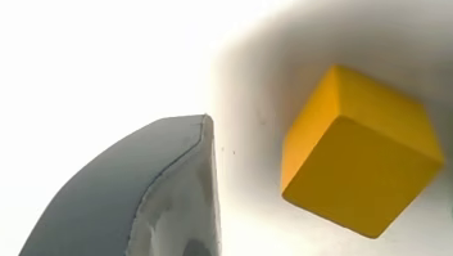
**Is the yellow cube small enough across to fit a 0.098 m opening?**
yes

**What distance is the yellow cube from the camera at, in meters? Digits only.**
0.164

